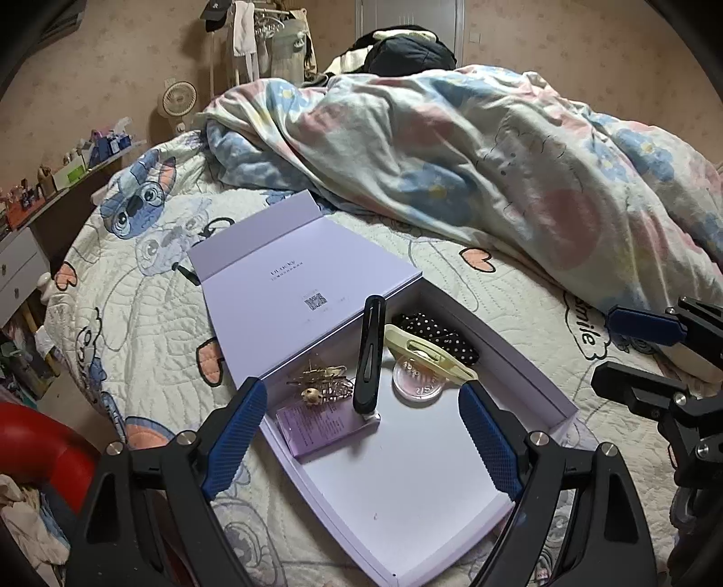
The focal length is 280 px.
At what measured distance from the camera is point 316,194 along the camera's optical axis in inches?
20.69

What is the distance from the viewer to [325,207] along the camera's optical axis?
19.88 inches

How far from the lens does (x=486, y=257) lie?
400 millimetres

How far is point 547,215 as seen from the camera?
324mm

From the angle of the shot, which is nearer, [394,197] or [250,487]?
[250,487]

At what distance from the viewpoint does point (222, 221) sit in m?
0.450

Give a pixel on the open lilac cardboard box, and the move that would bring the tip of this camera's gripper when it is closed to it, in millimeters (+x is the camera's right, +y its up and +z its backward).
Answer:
[407, 492], offset (42, -134, -76)

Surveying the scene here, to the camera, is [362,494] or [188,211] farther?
[188,211]

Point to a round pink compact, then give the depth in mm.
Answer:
(418, 384), 265 mm

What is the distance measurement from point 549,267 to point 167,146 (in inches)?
33.29

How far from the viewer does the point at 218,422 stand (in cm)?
7.9

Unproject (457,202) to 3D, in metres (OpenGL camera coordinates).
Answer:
(0.156, 0.167, -0.409)

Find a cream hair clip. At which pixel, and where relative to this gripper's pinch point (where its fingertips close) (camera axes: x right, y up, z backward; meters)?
(429, 355), offset (0.071, -0.015, -0.142)

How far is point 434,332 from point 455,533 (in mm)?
208

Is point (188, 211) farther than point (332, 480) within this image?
Yes

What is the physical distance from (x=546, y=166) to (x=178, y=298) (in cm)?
57.8

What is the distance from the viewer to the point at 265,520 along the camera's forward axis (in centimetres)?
18.1

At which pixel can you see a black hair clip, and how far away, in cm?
(371, 352), 26.0 cm

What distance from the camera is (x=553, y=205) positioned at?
12.40 inches

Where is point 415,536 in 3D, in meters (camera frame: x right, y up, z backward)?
(0.048, -0.202, -0.177)

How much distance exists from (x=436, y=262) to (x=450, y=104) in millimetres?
308
